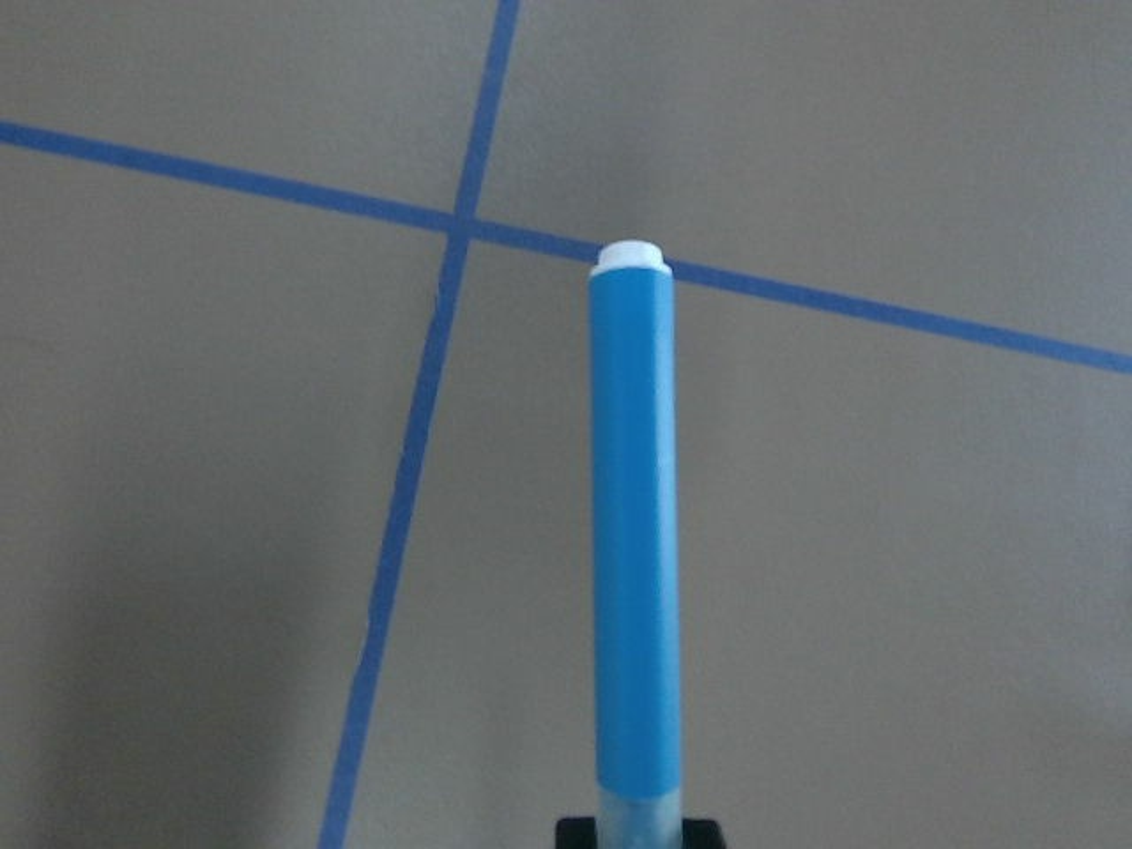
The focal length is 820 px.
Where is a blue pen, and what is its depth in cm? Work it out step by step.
Pixel: (635, 529)
Opposite edges: (594, 545), (676, 544)
Apparent size = sqrt((676 - 594)**2 + (545 - 544)**2) = 82 px
Actual size ~ 1.4 cm
Distance from the camera = focal length * actual size / apparent size = 820 * 1.4 / 82 = 14.0 cm
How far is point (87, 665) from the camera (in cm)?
33.0
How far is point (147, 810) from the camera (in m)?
0.327
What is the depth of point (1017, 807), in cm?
38.6
